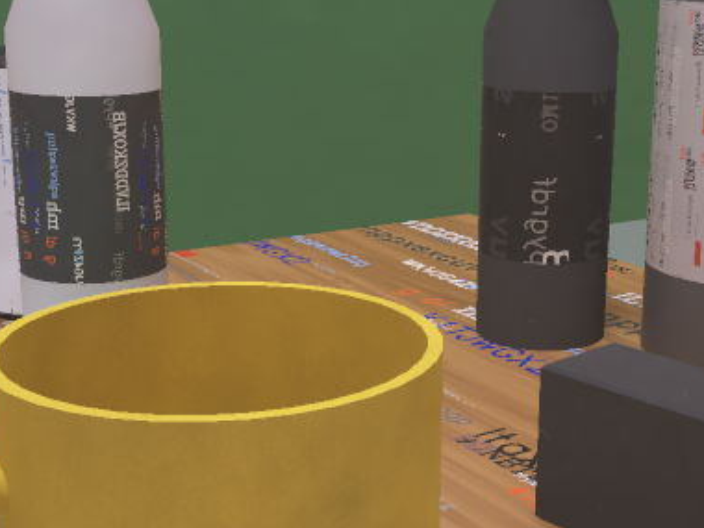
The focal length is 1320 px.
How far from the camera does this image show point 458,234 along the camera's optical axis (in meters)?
0.805

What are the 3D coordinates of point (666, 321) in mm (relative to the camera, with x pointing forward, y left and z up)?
(560, -136, -25)

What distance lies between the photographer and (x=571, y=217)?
56.8 centimetres

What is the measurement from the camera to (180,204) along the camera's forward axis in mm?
1012

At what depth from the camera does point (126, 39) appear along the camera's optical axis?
525 mm

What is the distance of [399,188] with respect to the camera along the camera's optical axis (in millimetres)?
1108

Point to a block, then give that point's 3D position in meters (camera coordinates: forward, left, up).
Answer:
(664, 462), at (0.372, -0.090, -0.057)

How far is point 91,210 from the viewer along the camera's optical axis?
534mm

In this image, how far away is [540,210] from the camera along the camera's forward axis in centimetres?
56.7

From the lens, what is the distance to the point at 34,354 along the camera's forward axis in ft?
0.909

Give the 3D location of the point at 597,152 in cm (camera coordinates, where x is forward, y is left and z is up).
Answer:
(56.7, -10.7, 4.8)
